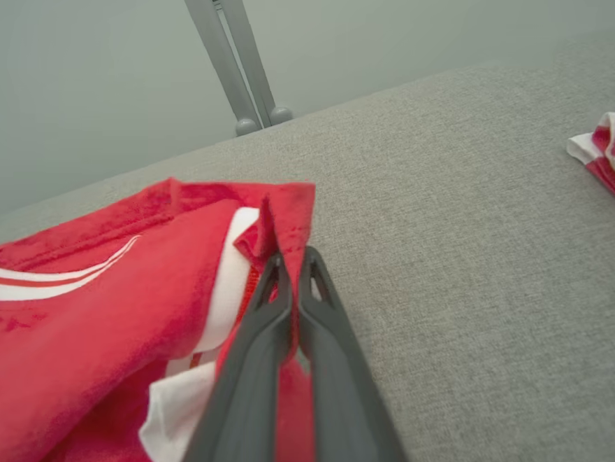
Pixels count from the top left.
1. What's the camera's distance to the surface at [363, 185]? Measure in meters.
Around 0.231 m
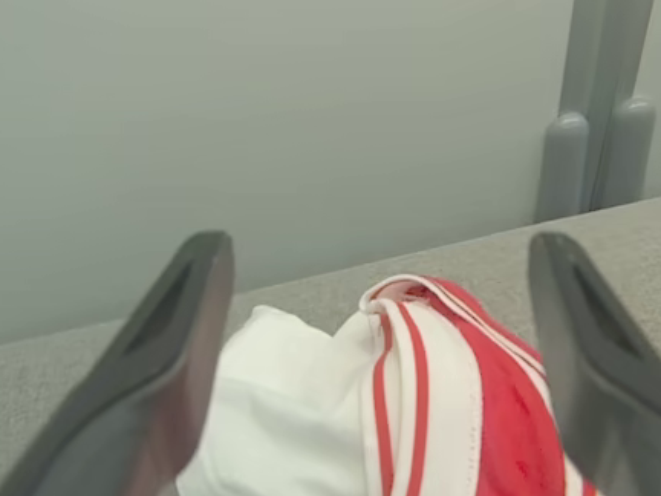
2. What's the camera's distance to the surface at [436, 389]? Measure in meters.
Around 0.222 m
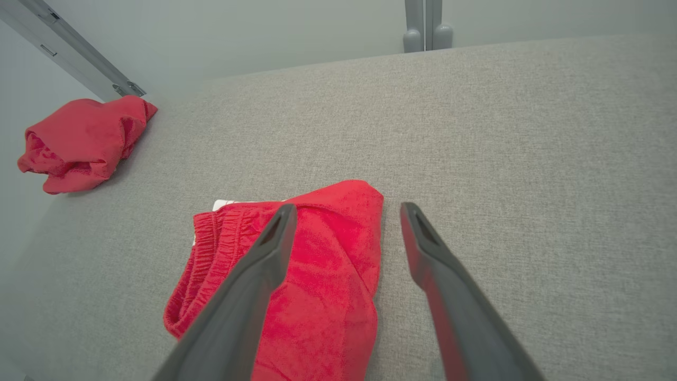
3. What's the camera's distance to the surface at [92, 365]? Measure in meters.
Around 0.264 m
